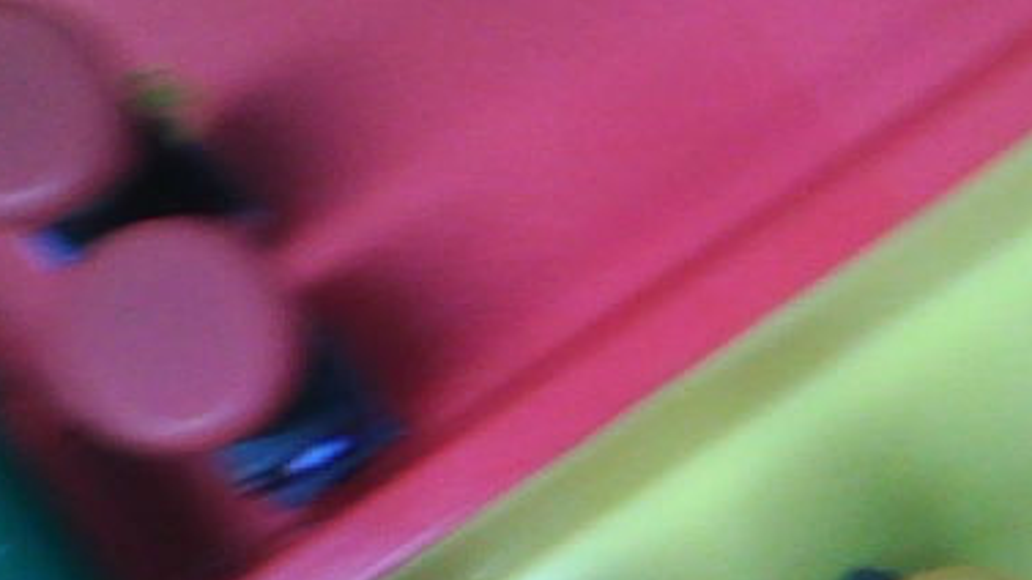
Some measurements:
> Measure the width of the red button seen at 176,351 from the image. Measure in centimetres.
3.9
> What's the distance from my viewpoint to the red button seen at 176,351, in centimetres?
21.0
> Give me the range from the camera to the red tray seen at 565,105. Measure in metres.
0.294
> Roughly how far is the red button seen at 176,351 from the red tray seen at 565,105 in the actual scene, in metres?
0.118
